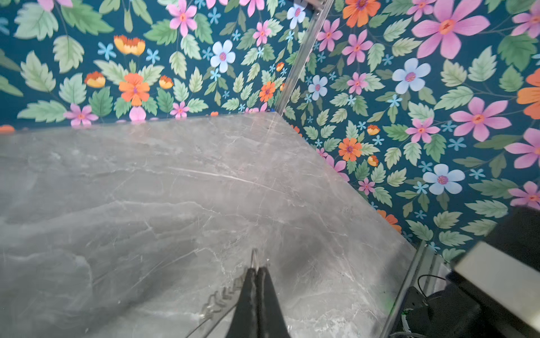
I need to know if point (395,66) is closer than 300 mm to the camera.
no

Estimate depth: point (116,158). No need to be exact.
About 43 cm from the camera.

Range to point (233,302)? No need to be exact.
33 cm or so.

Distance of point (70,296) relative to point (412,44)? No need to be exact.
Looks like 90 cm.

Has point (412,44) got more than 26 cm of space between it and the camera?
yes

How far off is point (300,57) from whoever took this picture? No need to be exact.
78 cm.

